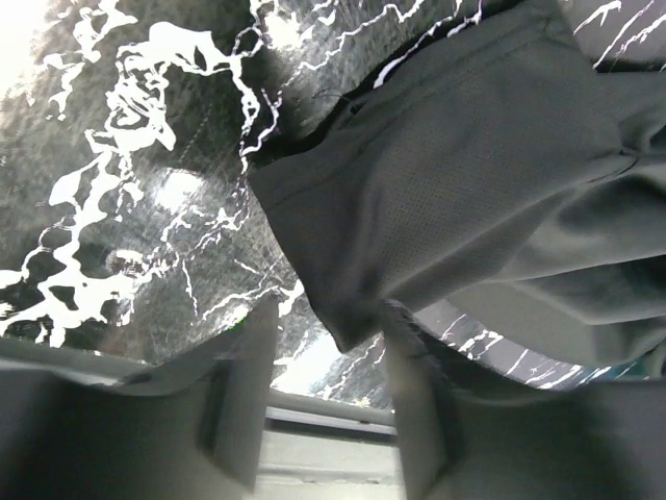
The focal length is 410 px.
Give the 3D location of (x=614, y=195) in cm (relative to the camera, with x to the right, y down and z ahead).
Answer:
(13.9, -2.9, 20.0)

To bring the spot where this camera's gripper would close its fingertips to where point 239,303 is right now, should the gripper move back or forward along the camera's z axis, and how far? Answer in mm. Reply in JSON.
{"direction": "forward", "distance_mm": 62}

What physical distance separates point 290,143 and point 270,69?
0.03 m

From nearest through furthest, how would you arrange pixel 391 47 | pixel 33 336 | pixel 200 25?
pixel 200 25 → pixel 391 47 → pixel 33 336

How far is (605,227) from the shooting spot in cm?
19.8

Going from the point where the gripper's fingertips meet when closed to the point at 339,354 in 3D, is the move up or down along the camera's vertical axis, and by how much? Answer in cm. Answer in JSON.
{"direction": "down", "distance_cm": 4.7}

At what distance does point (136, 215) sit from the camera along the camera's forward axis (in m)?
0.16

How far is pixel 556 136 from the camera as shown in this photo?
150mm

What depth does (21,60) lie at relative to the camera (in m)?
0.12

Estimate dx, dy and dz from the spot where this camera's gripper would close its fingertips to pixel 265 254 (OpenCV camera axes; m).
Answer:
(-0.031, -0.019, 0.047)

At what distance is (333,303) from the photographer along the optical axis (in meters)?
0.14

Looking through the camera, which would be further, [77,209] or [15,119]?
[77,209]

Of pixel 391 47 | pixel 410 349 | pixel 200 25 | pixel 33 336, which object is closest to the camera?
pixel 410 349

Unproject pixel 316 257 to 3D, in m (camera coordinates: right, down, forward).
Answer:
(-0.006, 0.001, 0.147)

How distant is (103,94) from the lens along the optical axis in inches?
5.26

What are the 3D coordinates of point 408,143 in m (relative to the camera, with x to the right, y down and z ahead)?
(0.027, -0.040, 0.146)

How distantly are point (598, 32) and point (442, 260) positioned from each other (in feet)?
0.41

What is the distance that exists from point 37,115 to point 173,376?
0.11 metres

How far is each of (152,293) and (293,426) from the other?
169 mm

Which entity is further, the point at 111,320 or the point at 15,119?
the point at 111,320

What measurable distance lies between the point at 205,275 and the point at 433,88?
0.13m

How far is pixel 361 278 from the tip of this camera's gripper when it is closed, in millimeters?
17

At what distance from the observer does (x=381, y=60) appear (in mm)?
155

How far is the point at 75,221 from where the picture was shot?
158 mm

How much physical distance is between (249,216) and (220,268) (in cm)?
3.2

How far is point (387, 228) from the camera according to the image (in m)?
0.14

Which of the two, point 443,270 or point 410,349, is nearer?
point 410,349
